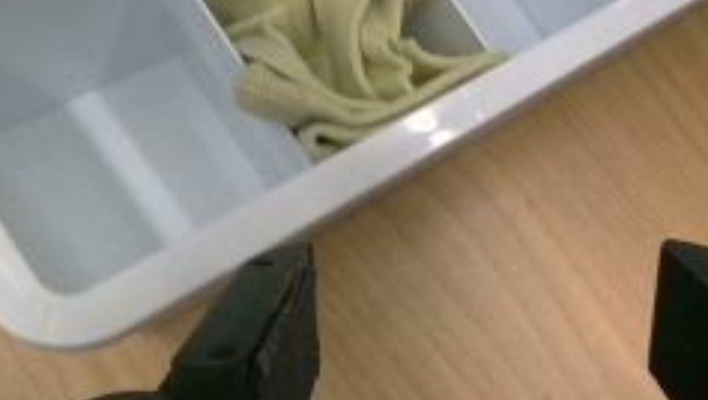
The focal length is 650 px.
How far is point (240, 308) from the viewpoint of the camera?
80mm

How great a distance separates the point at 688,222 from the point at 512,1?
10.7 centimetres

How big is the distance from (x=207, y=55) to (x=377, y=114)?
2.44 inches

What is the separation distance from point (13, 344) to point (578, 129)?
193 mm

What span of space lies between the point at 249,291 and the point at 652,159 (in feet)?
0.65

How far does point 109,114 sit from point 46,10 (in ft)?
0.14

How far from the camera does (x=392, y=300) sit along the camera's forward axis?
0.20 meters

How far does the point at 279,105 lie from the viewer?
0.14 m

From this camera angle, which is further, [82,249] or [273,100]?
[82,249]

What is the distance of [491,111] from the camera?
13.5cm

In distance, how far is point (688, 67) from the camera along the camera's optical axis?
25.1cm

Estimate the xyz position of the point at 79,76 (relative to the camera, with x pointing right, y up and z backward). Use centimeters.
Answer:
(-7.7, 3.5, -19.8)

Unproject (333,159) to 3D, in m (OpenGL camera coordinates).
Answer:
(-0.004, 0.008, -0.128)

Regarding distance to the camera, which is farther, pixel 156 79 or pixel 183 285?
pixel 156 79

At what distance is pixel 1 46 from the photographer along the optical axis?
171 millimetres

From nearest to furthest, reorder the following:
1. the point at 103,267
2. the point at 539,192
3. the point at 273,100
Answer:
the point at 273,100 < the point at 103,267 < the point at 539,192

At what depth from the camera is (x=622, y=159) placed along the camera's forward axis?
0.765 ft

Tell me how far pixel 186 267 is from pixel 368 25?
0.08 metres

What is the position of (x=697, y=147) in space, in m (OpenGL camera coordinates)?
(0.134, 0.021, -0.241)

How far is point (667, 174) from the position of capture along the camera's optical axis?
0.770 feet

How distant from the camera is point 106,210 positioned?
0.20m

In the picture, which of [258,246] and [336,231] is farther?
[336,231]

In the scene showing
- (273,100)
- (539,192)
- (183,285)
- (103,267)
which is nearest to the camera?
(183,285)
